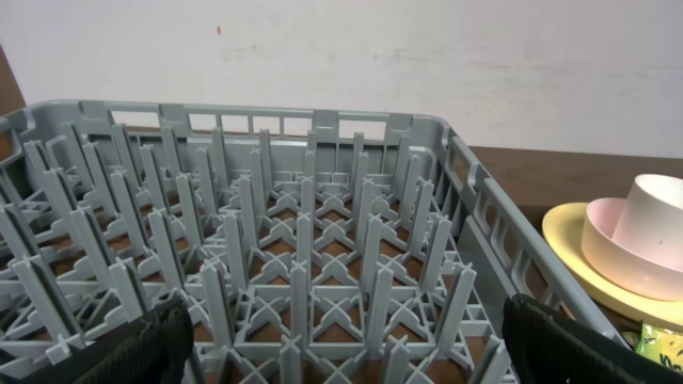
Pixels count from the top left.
**Need depth of the cup at <648, 230> from the camera.**
12.1 inches

**To get my fingers lined up with the cup at <648, 230>, which way and how far do I move sideways?**
right: 10.8 inches

